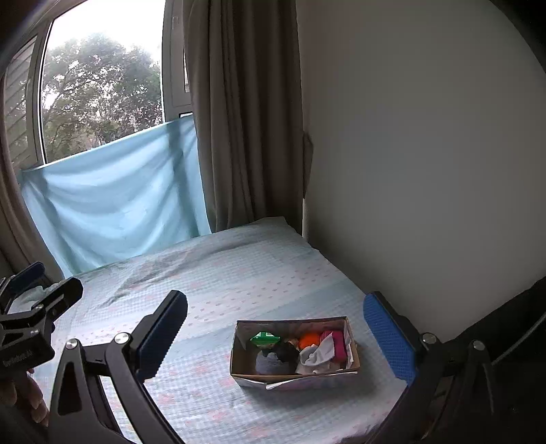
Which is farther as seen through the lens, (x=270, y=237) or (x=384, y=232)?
(x=270, y=237)

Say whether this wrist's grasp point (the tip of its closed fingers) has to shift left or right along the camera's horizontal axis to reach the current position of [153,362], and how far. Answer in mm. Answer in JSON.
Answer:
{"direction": "left", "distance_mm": 55}

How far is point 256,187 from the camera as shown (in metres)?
1.112

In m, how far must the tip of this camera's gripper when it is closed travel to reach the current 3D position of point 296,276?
0.694

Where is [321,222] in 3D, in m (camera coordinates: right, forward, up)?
(0.258, 1.097, 0.037)

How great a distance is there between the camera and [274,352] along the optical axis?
18.72 inches

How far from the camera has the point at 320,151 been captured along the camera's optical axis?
0.943 meters

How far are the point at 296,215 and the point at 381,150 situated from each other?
2.325 feet

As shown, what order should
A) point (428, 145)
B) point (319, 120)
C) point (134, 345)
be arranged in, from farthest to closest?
1. point (319, 120)
2. point (428, 145)
3. point (134, 345)

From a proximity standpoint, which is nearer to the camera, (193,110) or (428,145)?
(428,145)

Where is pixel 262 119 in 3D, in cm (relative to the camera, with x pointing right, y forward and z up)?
(-5.1, 93.4, 54.3)

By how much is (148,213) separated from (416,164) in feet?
4.131

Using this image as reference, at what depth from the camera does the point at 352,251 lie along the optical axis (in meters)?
0.918

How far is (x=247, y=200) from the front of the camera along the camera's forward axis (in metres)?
1.105

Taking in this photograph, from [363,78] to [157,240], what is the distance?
130.9cm

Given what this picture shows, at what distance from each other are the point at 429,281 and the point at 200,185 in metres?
1.158

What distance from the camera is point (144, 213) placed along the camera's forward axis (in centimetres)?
101.8

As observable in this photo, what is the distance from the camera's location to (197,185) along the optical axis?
3.573ft

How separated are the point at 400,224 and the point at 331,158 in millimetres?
432

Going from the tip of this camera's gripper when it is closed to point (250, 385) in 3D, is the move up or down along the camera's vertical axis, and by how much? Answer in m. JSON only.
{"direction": "down", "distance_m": 0.364}

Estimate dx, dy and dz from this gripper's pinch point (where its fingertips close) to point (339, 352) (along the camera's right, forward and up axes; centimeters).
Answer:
(17.6, 34.0, -29.2)

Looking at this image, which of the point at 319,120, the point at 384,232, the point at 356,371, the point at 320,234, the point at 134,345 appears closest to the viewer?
the point at 134,345

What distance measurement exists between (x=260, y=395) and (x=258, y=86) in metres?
1.164

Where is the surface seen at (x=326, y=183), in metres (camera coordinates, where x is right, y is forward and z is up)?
(0.255, 0.976, 0.220)

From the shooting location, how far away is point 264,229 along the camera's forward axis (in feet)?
3.460

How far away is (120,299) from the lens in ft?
2.197

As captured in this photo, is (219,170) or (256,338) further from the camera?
(219,170)
